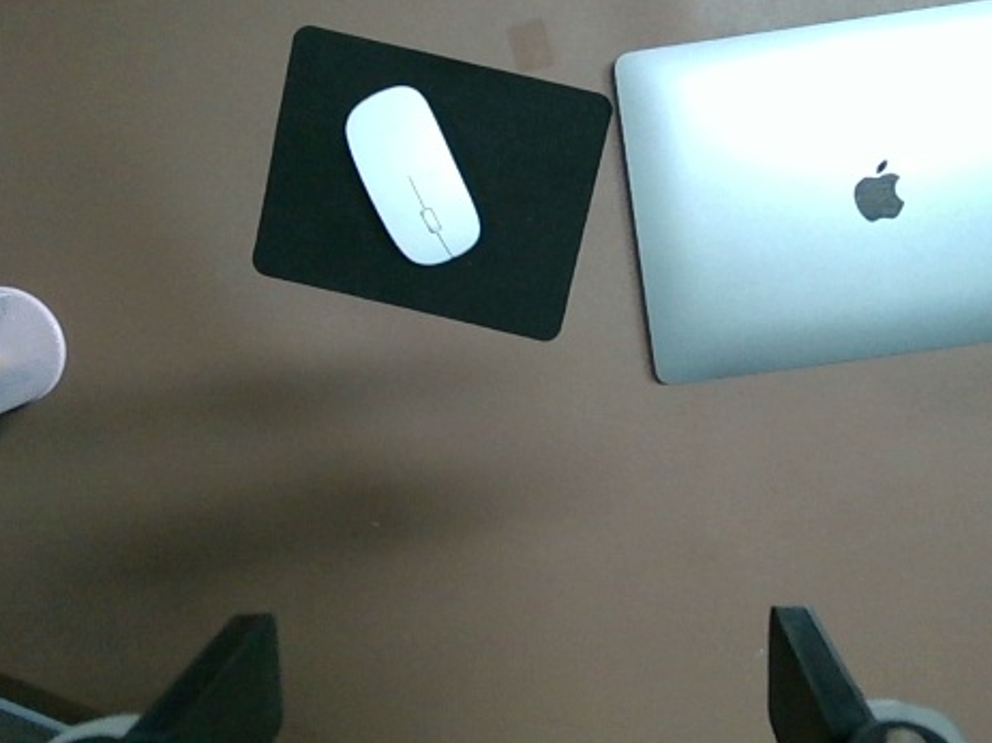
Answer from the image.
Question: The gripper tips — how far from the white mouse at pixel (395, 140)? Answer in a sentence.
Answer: From the fingertips, the distance to the white mouse at pixel (395, 140) comes to 39.8 centimetres.

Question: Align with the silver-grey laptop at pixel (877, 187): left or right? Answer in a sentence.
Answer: To bring the tool in line with the silver-grey laptop at pixel (877, 187), nudge it right.

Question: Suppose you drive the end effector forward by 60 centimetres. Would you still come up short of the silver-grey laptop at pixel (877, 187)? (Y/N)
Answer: N.

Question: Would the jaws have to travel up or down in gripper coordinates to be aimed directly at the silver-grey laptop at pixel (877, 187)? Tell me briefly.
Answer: Shift up.

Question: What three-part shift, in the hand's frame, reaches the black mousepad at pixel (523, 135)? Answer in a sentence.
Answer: Expressed in the hand's own frame, the displacement to the black mousepad at pixel (523, 135) is 2.7 centimetres left, 14.3 centimetres up and 37.5 centimetres forward.

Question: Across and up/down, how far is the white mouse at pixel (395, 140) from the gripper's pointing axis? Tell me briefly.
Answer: Move 10.4 centimetres left and 13.9 centimetres up.

